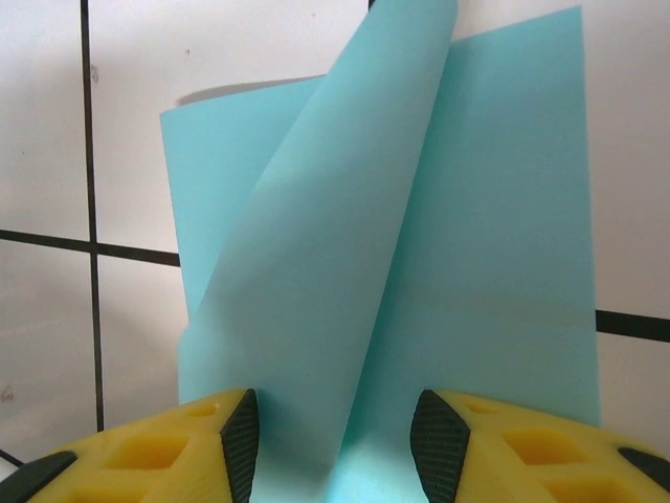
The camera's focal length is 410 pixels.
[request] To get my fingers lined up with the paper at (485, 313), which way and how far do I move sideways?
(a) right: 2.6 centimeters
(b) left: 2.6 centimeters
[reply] (a)
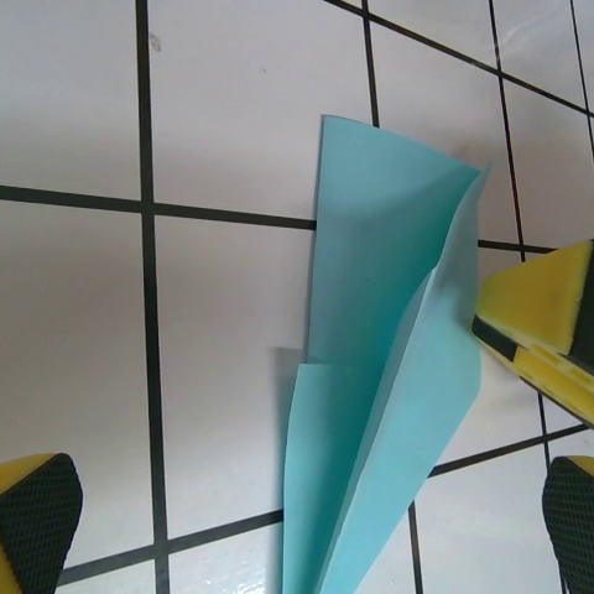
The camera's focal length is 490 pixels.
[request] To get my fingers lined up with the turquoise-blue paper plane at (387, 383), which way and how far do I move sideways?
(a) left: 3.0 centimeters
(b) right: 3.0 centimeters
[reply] (b)
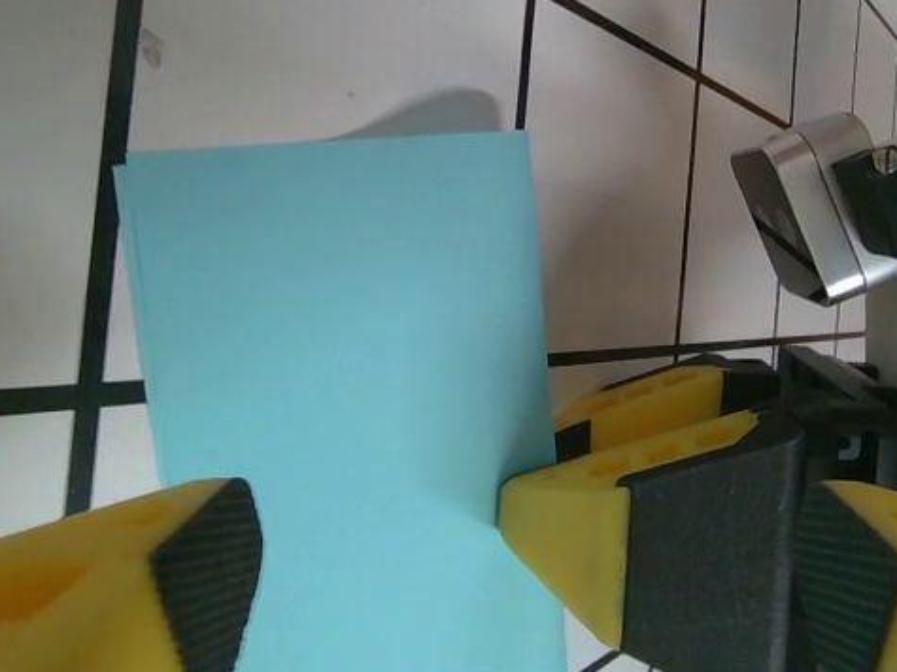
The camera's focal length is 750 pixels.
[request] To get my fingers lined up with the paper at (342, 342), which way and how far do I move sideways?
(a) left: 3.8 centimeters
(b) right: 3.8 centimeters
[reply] (a)
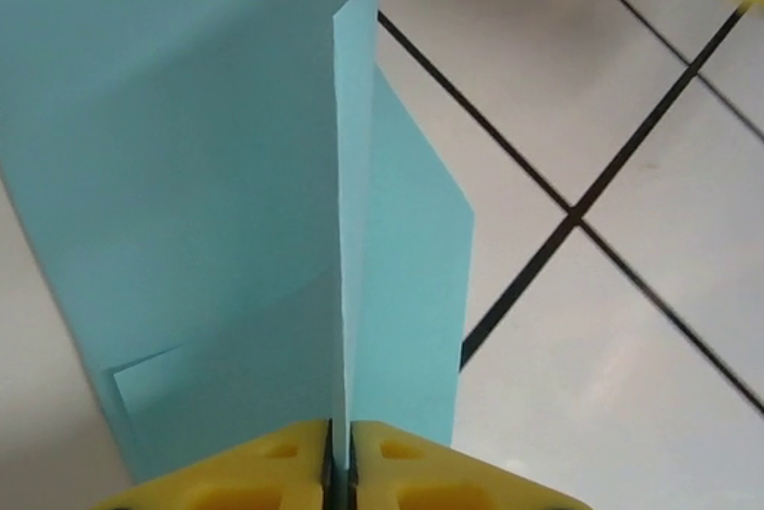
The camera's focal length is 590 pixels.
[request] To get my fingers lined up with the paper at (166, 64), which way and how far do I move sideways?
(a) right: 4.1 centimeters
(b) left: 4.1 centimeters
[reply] (b)
